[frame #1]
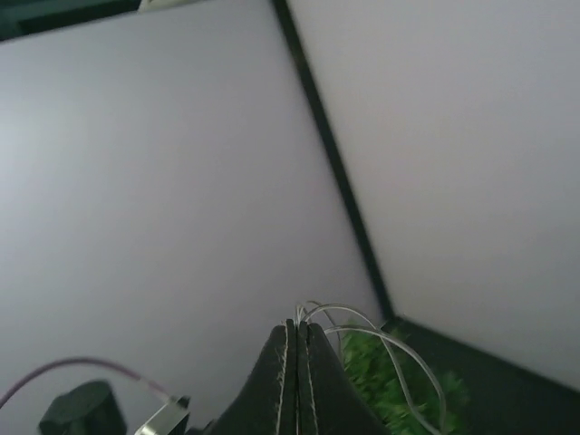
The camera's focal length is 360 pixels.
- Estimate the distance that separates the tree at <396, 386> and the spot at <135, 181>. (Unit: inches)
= 24
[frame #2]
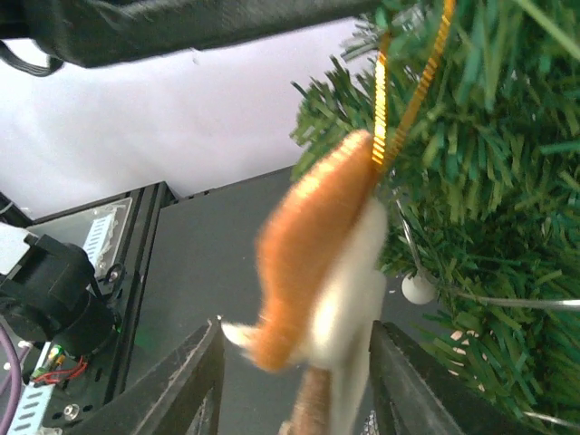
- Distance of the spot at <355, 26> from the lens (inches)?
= 21
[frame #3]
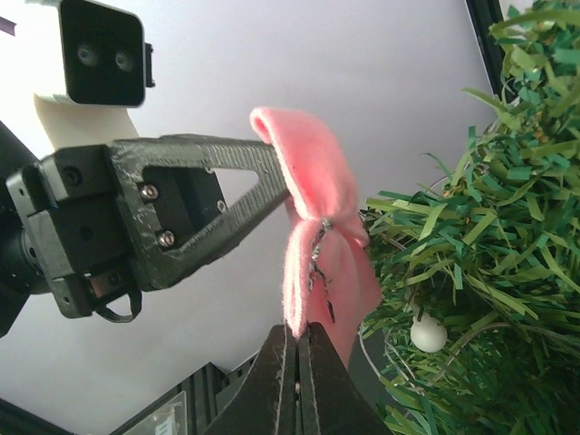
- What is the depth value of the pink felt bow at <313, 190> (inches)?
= 5
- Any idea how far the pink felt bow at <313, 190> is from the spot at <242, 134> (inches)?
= 17
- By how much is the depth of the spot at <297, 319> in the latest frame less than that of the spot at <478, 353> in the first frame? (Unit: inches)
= 28
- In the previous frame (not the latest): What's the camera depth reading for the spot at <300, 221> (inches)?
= 3
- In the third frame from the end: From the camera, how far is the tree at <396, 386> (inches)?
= 16
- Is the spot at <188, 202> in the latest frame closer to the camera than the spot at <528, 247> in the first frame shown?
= Yes.
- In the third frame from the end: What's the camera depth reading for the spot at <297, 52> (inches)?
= 35
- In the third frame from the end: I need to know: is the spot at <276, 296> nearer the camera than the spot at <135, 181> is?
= No.
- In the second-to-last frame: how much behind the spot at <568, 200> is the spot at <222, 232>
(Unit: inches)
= 16
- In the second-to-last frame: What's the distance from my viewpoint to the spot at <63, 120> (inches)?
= 23
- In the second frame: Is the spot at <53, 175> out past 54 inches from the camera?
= No.
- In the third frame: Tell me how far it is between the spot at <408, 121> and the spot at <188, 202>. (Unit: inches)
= 21
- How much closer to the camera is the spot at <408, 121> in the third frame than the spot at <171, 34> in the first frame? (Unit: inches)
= 6
